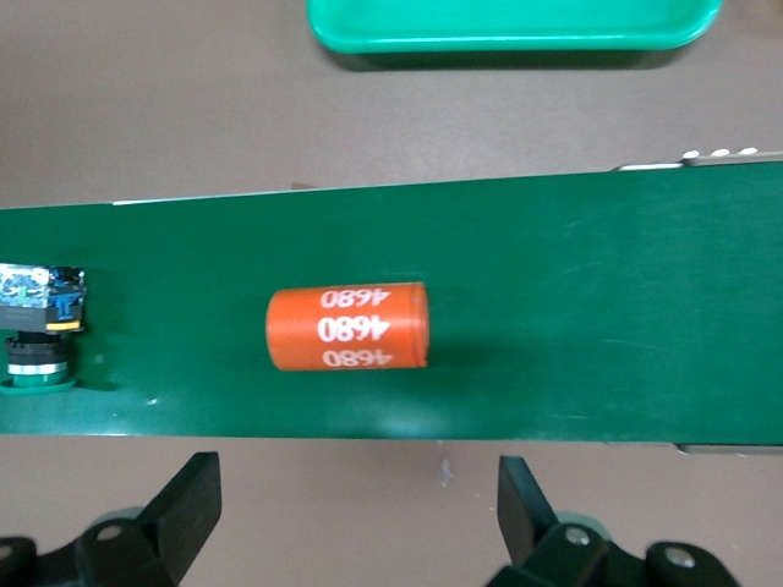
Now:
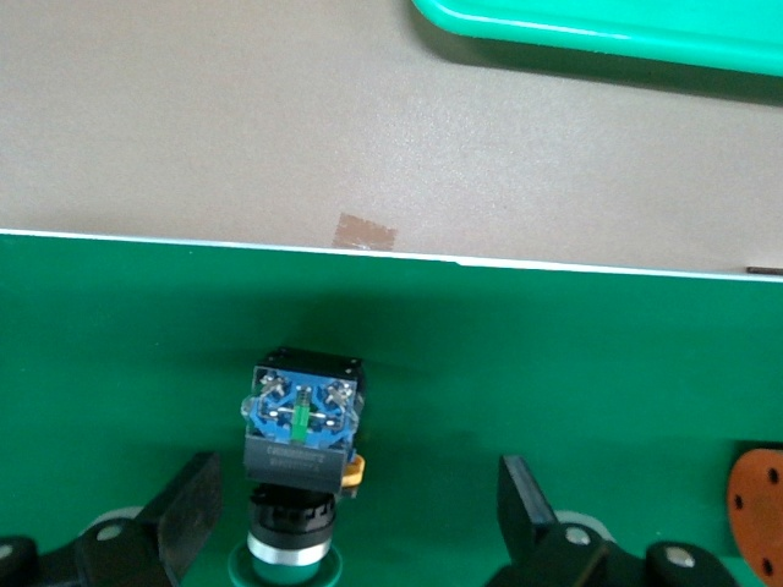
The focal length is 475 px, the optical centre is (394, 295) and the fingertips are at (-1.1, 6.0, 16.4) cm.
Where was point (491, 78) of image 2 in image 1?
[382, 79]
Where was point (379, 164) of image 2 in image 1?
[314, 146]
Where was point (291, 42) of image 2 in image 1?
[249, 73]
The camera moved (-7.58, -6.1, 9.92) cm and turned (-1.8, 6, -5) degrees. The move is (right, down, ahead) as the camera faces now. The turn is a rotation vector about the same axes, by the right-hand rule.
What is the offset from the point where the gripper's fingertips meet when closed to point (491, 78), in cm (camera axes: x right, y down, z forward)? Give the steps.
Match in image 1: (382, 79)
Lens distortion: small
With the camera's turn undone = (382, 79) rotated by (1.8, -6, 5) degrees = (351, 57)
Shift in x = 351 − 491 = -140 px
Pixels from centre = 351 − 394 = -43 px
Depth = (focal length × move right − pixels from centre × move ahead) / shift = (475 × (-7.58) − (-43) × 9.92) / (-140) = (-3600.5 − (-426.56)) / (-140) = -3173.94 / (-140) = 22.7 cm
Right of the camera = (x − centre x) × depth / focal length = (491 − 394) × 22.7 / 475 = 4.6 cm
Down from the camera = (y − centre y) × depth / focal length = (78 − 295) × 22.7 / 475 = -10.4 cm
Offset = (right, down, depth) − fingertips = (4.6, -10.4, 22.7) − (-1.1, 6.0, 16.4) = (5.7, -16.4, 6.3) cm
Between the fingers? no
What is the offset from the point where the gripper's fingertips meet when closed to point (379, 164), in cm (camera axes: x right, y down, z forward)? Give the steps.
Match in image 1: (314, 146)
Lens distortion: small
With the camera's turn undone = (314, 146) rotated by (1.8, -6, 5) degrees = (275, 117)
Shift in x = 275 − 379 = -104 px
Pixels from centre = 275 − 394 = -119 px
Depth = (focal length × move right − pixels from centre × move ahead) / shift = (475 × (-7.58) − (-119) × 9.92) / (-104) = (-3600.5 − (-1180.48)) / (-104) = -2420.02 / (-104) = 23.3 cm
Right of the camera = (x − centre x) × depth / focal length = (379 − 394) × 23.3 / 475 = -0.7 cm
Down from the camera = (y − centre y) × depth / focal length = (164 − 295) × 23.3 / 475 = -6.4 cm
Offset = (right, down, depth) − fingertips = (-0.7, -6.4, 23.3) − (-1.1, 6.0, 16.4) = (0.4, -12.4, 6.9) cm
Between the fingers? no
